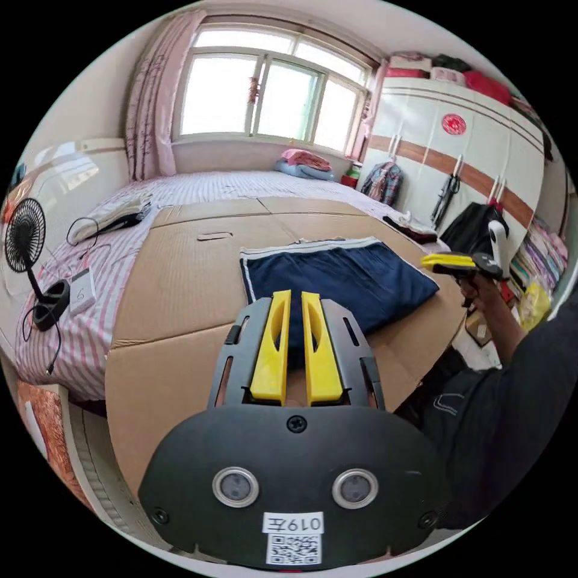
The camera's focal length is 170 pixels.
Query: State how much farther from the camera the point at column 342, row 144 is than the point at column 277, row 223. (Unit: inches)
Result: 83.5 inches more distance.
Query: Let me know the depth of the point at column 382, row 249. (Unit: inches)
Result: It's 26.9 inches away.
Query: Distance from camera: which is greater, the point at column 326, row 142 or the point at column 310, row 177?
Result: Farther: the point at column 326, row 142
Query: From this vantage point, how far off is the point at column 181, row 282 in inches?
Result: 16.0 inches from the camera.
